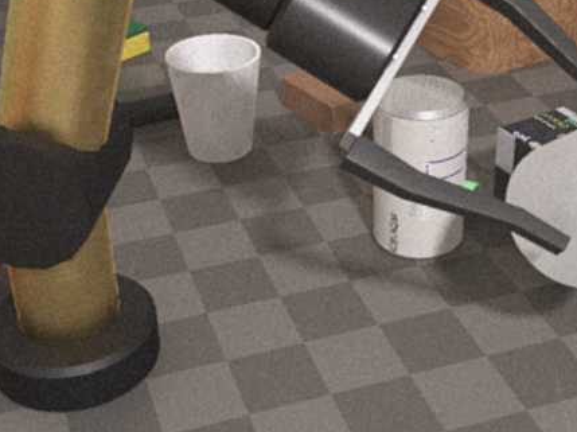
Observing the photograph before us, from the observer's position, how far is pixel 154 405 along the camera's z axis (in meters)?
0.670

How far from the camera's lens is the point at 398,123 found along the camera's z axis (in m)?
0.730

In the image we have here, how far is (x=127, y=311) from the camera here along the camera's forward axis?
0.693 meters

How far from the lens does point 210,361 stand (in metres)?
0.703

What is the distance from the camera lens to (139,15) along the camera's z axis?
1.212 m

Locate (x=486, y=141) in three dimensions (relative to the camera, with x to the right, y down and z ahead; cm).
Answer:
(17.2, -6.5, 93.4)

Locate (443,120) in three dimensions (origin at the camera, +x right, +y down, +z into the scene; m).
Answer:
(0.105, -0.065, 0.724)

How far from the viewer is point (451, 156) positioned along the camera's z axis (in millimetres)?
744

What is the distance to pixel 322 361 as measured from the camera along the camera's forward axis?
2.293 ft

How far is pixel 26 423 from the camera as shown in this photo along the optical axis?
0.660 metres

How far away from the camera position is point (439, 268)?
78.0 cm

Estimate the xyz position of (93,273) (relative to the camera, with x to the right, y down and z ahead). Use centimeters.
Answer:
(-11.8, 3.5, 64.8)
